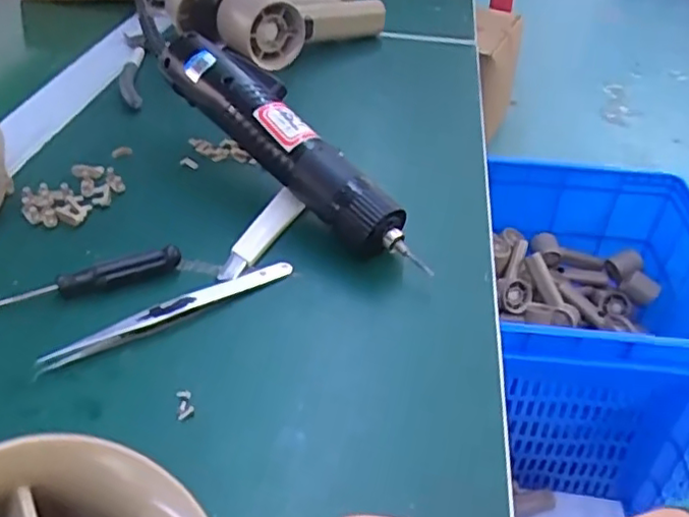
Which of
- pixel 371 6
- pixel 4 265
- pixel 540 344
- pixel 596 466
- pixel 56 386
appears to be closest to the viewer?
pixel 56 386

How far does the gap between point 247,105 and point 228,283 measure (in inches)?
4.56

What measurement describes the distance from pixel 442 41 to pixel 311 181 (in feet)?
1.130

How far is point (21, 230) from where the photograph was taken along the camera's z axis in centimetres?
37.0

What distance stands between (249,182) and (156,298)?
11.8 cm

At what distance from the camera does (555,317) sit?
1.111 meters

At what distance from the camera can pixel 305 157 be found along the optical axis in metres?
0.373

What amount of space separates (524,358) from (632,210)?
0.538 metres

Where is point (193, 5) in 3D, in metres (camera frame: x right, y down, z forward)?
(-0.128, -0.215, 0.558)

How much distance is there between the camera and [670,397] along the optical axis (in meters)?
0.888

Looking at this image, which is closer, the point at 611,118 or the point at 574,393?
the point at 574,393

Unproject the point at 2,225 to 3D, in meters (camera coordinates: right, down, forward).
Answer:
(-0.193, -0.019, 0.372)

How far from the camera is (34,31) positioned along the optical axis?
704mm

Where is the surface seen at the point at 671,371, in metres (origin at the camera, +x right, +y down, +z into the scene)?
(0.437, 0.152, 0.872)

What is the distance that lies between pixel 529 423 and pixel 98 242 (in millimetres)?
756

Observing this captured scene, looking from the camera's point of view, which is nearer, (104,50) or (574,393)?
(104,50)

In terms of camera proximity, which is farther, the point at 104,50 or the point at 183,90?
the point at 104,50

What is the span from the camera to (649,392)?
0.888 m

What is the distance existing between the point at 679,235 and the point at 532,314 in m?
0.329

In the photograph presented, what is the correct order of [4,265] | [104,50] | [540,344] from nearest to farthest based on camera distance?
[4,265] → [104,50] → [540,344]

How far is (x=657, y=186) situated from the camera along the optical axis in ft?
4.013

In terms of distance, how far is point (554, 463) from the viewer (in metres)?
1.001

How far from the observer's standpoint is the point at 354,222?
352 mm
